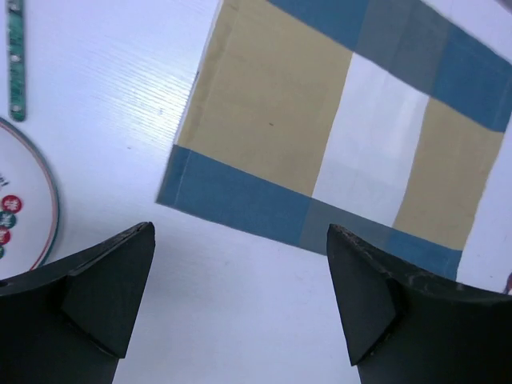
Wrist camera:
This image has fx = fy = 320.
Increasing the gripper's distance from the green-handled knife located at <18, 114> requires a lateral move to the right.
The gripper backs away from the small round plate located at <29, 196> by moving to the right.
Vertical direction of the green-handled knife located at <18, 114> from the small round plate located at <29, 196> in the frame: up
